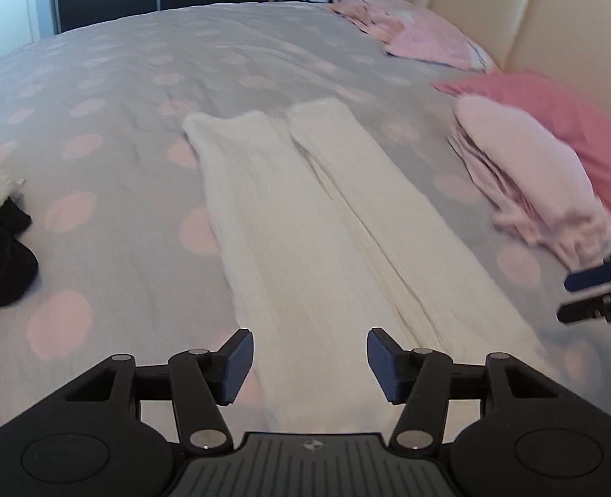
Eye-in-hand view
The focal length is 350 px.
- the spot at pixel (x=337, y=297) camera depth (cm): 31.7
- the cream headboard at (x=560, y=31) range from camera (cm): 70.4
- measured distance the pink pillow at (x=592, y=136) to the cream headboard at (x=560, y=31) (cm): 49.1
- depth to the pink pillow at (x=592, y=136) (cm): 52.7
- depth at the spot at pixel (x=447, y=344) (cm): 29.4
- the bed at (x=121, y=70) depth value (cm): 64.8
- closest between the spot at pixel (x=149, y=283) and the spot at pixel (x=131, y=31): spot at pixel (x=149, y=283)
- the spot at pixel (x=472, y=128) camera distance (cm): 48.3
